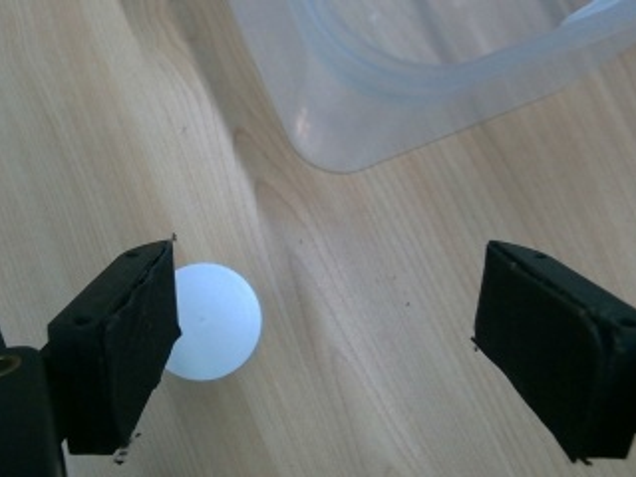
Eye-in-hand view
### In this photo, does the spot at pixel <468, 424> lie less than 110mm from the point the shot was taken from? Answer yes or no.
No

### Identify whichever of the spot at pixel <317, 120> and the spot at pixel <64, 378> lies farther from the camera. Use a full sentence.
Out of the spot at pixel <317, 120> and the spot at pixel <64, 378>, the one further from the camera is the spot at pixel <317, 120>.

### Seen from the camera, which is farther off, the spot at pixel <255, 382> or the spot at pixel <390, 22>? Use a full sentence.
In terms of distance to the camera, between the spot at pixel <255, 382> and the spot at pixel <390, 22> the larger belongs to the spot at pixel <390, 22>.

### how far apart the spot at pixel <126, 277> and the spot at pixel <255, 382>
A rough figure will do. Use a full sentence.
In the real scene, the spot at pixel <126, 277> and the spot at pixel <255, 382> are separated by 131mm, point to point.

